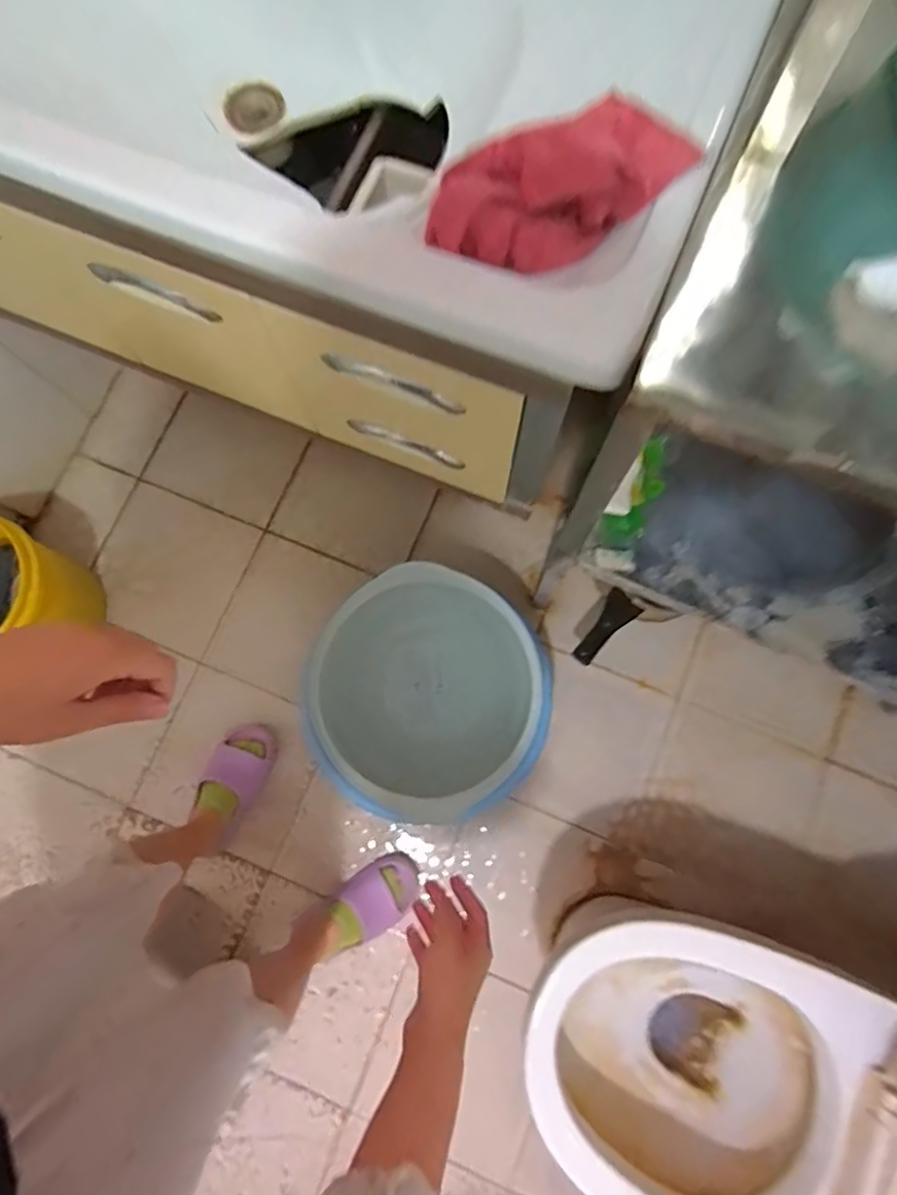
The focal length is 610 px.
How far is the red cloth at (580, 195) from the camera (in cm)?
47.1
